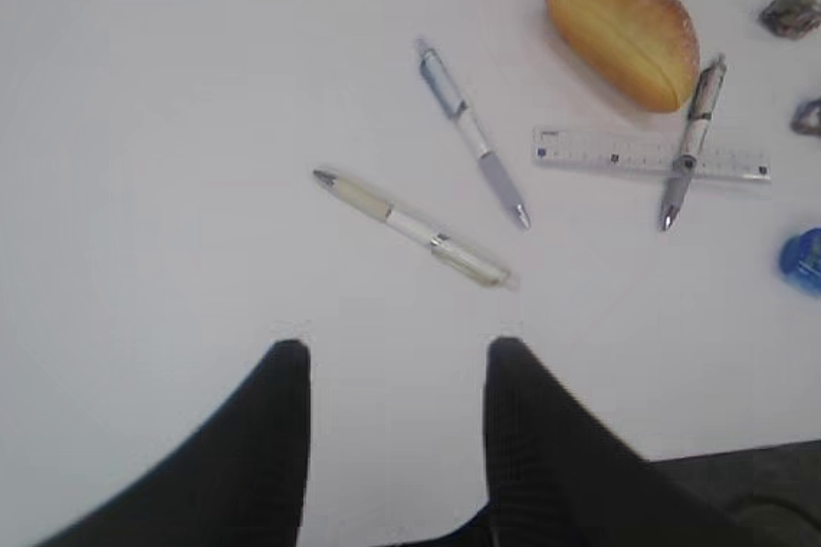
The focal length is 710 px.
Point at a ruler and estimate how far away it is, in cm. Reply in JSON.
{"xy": [578, 148], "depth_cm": 48.5}
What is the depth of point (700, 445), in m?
0.437
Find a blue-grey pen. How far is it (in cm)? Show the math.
Location: (450, 98)
Edges: (417, 45), (529, 224)
Span in pixels = √((529 - 417)² + (224 - 45)²) = 211 px
Real span ≈ 14.6 cm
Depth = focal length · real span / span in pixels = 710 · 14.6 / 211 = 49.1 cm
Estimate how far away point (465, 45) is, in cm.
49.8
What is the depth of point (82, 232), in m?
0.423
